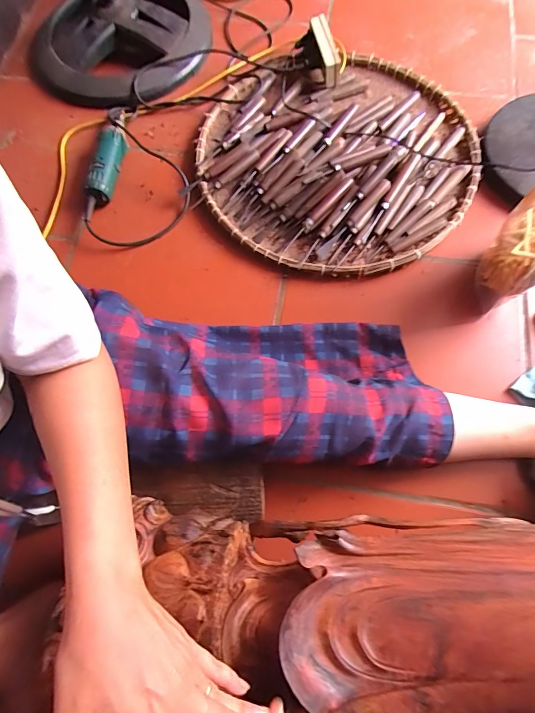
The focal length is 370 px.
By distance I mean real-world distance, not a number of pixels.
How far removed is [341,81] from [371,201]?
1.137ft

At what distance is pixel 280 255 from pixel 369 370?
0.253 meters

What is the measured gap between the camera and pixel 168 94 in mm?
833

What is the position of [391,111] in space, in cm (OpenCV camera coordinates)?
(25.3, -49.5, 75.9)

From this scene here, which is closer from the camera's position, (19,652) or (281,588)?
(281,588)

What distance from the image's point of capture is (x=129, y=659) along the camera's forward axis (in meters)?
0.225

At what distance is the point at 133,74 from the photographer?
0.814 m

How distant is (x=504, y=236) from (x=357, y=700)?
23.26 inches

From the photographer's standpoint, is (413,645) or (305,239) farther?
(305,239)

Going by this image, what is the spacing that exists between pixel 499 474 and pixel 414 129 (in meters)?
0.660

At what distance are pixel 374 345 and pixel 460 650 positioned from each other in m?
0.402

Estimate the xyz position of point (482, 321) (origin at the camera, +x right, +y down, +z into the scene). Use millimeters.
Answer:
(359, -58, 607)

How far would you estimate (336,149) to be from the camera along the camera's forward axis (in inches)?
27.93

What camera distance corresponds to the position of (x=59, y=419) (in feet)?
0.985

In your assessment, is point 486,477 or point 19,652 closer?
point 19,652

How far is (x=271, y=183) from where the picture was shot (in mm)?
698

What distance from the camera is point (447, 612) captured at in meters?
0.310

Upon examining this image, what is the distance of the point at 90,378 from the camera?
0.318 m

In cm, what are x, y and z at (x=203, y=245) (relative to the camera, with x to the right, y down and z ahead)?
(-11.5, -20.1, 68.1)

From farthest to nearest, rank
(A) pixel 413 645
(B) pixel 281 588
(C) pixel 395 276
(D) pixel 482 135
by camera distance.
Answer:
(D) pixel 482 135
(C) pixel 395 276
(B) pixel 281 588
(A) pixel 413 645

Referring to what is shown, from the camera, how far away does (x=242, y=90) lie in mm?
820

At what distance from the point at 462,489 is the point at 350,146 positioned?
2.099ft

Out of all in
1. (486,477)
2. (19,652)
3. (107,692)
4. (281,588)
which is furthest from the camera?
(486,477)
